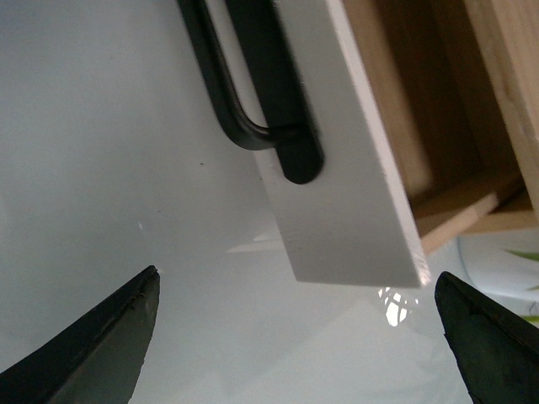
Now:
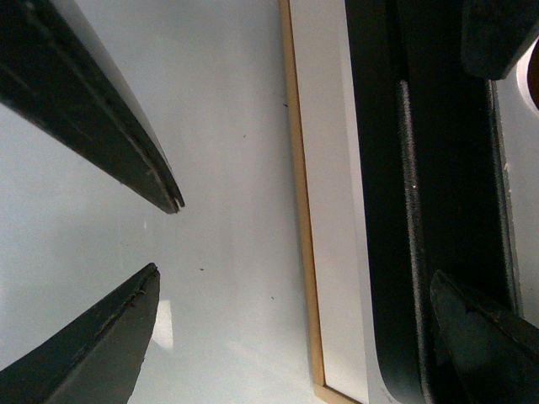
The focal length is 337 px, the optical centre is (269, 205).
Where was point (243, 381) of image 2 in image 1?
[257, 238]
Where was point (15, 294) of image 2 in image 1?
[95, 186]
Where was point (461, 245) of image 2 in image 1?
moved
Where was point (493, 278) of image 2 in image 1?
moved
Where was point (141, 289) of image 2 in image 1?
on the gripper
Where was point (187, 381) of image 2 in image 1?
[217, 238]
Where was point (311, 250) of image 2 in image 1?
hidden
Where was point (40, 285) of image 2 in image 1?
[108, 180]
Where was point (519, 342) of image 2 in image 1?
on the gripper
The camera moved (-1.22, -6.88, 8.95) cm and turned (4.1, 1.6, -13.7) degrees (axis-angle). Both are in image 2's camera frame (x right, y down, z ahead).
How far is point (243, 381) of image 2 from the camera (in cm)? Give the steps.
Same point in image 1: (257, 238)
Lens distortion: small
Corrected for the turn = (257, 238) rotated by (-4.1, -1.6, 13.7) degrees = (237, 257)
Shift in y = 257 − 381 = -124 px
Pixels from centre = 257 − 205 = 52 px
Depth = (focal length × move down − pixels from centre × move ahead) / shift = (337 × (-6.88) − 52 × 8.95) / (-124) = (-2318.56 − 465.4) / (-124) = -2783.96 / (-124) = 22.5 cm
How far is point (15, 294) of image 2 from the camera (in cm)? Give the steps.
Same point in image 1: (95, 186)
Lens distortion: small
Corrected for the turn = (95, 186) rotated by (-4.1, -1.6, 13.7) degrees = (91, 168)
Shift in y = 168 − 294 = -126 px
Pixels from centre = 168 − 205 = -37 px
Depth = (focal length × move down − pixels from centre × move ahead) / shift = (337 × (-6.88) − (-37) × 8.95) / (-126) = (-2318.56 − (-331.15)) / (-126) = -1987.41 / (-126) = 15.8 cm
